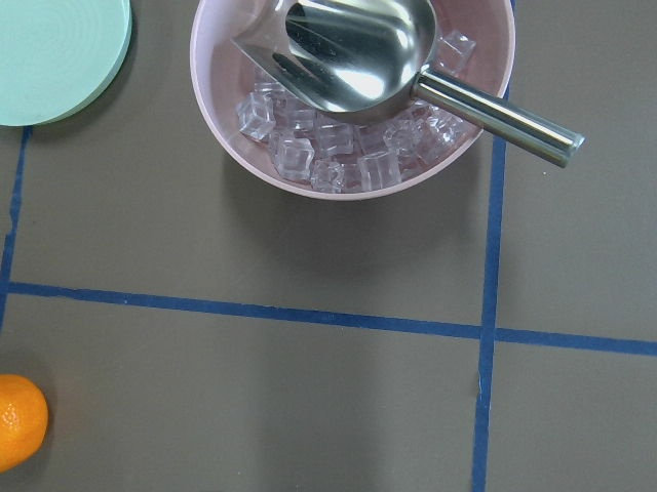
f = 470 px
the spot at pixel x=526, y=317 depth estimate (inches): 14.0
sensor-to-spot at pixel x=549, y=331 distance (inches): 13.9
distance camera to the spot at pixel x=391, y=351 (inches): 14.3
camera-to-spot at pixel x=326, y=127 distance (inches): 13.2
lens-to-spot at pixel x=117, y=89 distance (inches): 16.3
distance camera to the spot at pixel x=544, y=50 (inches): 14.7
